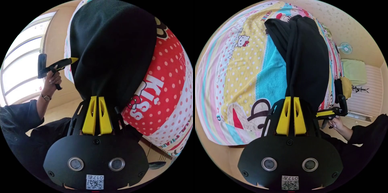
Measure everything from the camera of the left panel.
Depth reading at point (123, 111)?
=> 13.4cm
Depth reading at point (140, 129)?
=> 10.4cm
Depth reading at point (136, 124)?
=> 11.1cm
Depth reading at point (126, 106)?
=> 12.1cm
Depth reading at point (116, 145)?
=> 4.0cm
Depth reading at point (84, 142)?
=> 4.2cm
